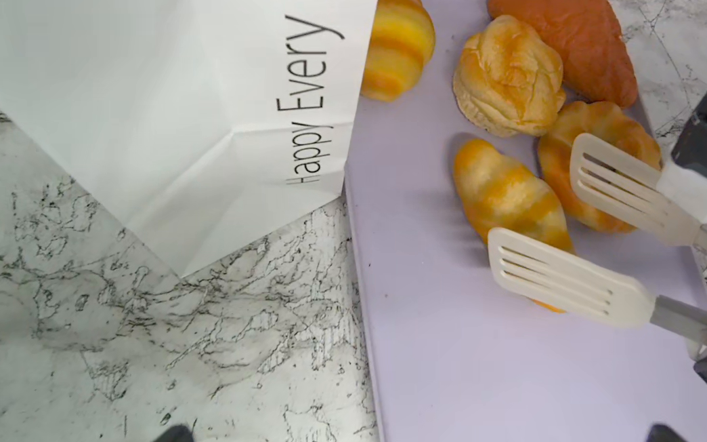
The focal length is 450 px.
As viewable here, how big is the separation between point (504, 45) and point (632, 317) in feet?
0.636

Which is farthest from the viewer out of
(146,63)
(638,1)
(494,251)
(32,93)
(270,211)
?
(638,1)

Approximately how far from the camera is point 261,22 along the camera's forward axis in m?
0.147

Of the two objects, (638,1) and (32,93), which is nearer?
(32,93)

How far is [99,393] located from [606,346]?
323 mm

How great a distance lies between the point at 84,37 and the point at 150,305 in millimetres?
207

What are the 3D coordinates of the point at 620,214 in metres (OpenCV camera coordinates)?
(0.169, -0.004, 0.264)

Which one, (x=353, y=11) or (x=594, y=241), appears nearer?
(x=353, y=11)

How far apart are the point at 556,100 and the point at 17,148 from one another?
362mm

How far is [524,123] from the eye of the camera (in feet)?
1.032

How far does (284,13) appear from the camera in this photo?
5.72 inches

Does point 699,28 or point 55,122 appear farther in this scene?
point 699,28

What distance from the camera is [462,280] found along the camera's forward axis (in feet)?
1.023

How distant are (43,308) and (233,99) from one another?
0.618 ft

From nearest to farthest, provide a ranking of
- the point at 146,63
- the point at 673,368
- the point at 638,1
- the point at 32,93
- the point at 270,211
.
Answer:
the point at 32,93, the point at 146,63, the point at 270,211, the point at 673,368, the point at 638,1

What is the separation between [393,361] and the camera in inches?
11.61

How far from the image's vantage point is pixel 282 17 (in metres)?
0.147

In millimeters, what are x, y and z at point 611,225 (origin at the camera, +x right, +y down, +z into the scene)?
(194, 3, 315)

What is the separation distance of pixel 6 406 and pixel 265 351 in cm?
13.2

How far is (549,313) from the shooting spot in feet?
1.027

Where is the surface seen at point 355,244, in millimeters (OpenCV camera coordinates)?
(5, 14, 310)

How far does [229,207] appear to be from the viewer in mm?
257

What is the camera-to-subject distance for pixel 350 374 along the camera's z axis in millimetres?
294
